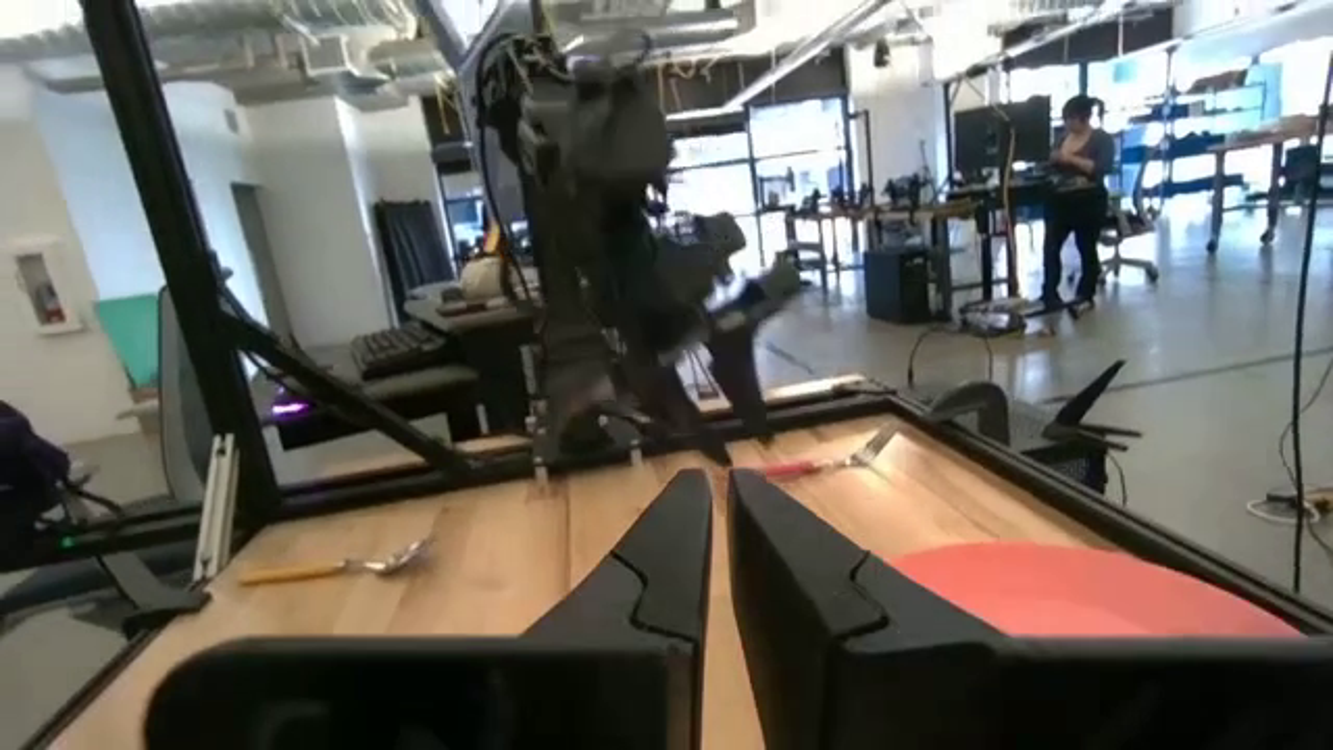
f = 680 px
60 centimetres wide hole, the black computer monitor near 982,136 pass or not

yes

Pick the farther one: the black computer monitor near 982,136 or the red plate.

the black computer monitor

